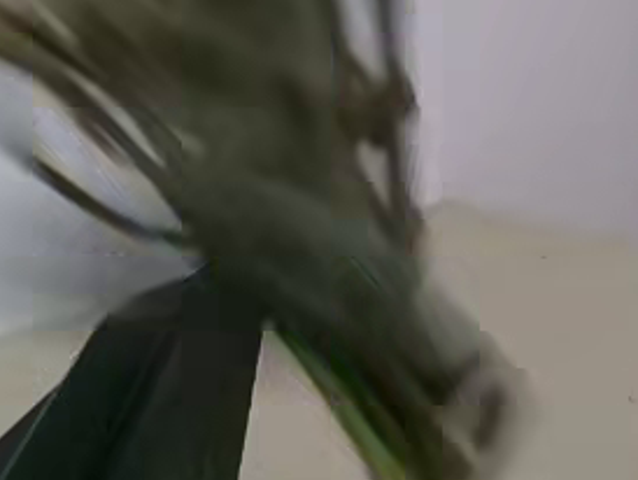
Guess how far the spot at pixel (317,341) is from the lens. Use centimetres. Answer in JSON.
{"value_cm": 8.8}

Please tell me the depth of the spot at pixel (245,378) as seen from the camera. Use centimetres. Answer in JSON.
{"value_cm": 9.5}

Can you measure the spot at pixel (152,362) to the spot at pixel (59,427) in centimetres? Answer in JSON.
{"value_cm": 0.9}

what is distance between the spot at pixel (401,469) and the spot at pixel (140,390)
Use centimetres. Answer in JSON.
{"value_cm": 2.9}

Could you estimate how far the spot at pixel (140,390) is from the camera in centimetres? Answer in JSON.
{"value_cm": 7.4}

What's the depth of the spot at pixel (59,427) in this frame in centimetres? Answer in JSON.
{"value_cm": 7.1}

